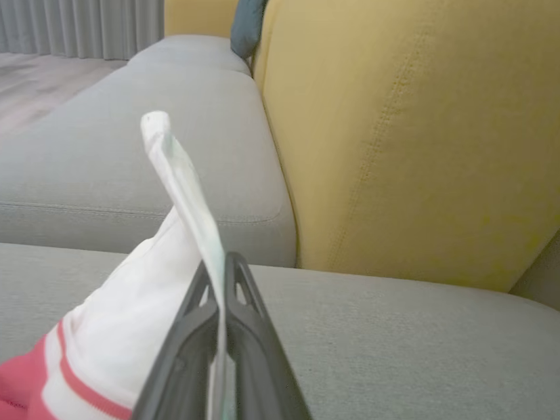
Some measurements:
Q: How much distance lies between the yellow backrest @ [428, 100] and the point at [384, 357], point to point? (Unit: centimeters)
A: 25.7 centimeters
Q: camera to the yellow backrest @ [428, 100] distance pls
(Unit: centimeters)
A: 37.5 centimeters
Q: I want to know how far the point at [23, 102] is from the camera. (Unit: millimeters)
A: 1780 millimeters
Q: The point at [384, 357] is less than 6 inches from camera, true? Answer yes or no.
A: No
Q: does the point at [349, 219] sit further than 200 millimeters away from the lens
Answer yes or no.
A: Yes
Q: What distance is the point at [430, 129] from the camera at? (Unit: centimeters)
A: 38.7 centimeters
